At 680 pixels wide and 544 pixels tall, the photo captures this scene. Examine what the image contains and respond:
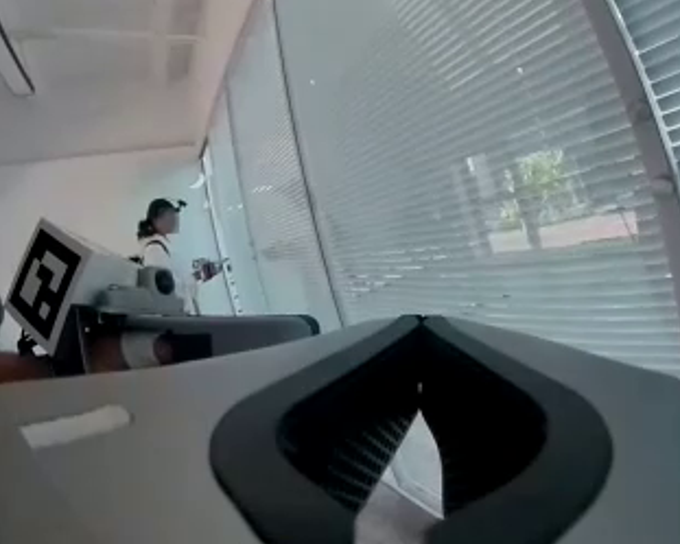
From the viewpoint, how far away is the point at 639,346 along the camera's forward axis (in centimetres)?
40.7

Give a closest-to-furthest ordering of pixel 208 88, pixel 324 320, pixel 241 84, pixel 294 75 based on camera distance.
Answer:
pixel 294 75
pixel 324 320
pixel 241 84
pixel 208 88

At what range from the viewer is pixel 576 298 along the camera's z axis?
0.483 metres

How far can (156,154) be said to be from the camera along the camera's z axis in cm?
366.0

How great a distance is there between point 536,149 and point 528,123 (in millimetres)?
48

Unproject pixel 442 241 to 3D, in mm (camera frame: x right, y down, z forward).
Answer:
(227, -62, 723)

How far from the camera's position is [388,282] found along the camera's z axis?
974 millimetres

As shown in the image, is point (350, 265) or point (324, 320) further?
point (324, 320)

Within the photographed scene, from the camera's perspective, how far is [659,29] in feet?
0.685

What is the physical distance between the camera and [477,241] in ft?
2.073

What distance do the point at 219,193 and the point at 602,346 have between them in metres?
3.123

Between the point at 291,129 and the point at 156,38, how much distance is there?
9.470ft

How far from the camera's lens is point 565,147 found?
0.402m

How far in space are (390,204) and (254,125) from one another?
117.5 centimetres

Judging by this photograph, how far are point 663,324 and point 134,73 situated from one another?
470.3 centimetres

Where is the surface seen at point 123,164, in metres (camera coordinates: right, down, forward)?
(-2.550, -1.043, 3.567)

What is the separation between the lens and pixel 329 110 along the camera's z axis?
0.981 meters

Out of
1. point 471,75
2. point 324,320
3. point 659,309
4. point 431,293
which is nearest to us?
point 659,309

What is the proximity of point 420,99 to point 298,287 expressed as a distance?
1.142 metres

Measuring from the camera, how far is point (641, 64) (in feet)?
0.816

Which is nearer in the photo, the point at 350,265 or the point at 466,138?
the point at 466,138

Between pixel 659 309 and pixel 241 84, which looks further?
pixel 241 84

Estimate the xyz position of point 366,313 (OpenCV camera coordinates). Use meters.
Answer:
(0.084, 0.139, 1.147)
